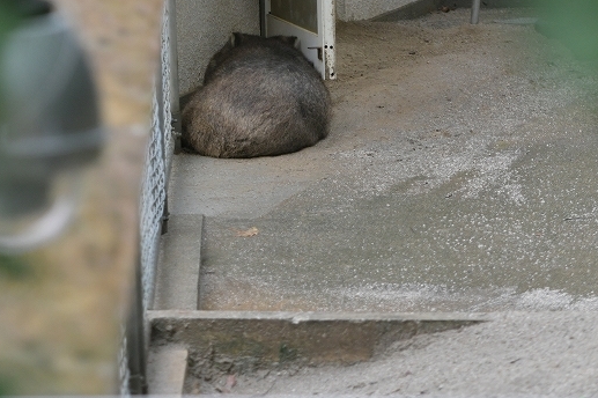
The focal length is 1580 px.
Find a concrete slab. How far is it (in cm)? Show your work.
Pixel: (179, 264)
Edge pixels: (172, 309), (186, 214)
Span in the image = sqrt((186 - 172)^2 + (309 - 214)^2) = 96 px
Physical span ≈ 23.7 cm
Depth = focal length * physical span / span in the image = 1580 * 23.7 / 96 = 390.1 cm
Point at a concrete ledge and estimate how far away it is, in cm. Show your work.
Pixel: (288, 336)
Edge pixels: (152, 340), (487, 319)
Span in the image = sqrt((487 - 152)^2 + (340 - 319)^2) = 336 px
Physical span ≈ 73.4 cm
Depth = focal length * physical span / span in the image = 1580 * 73.4 / 336 = 345.2 cm
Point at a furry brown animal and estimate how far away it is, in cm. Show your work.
Pixel: (256, 101)
Edge pixels: (182, 125), (322, 80)
Span in the image = sqrt((322 - 182)^2 + (125 - 80)^2) = 147 px
Physical span ≈ 45.4 cm
Depth = focal length * physical span / span in the image = 1580 * 45.4 / 147 = 488.0 cm
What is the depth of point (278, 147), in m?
4.84
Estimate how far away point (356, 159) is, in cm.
475.1
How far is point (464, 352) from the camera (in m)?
3.39
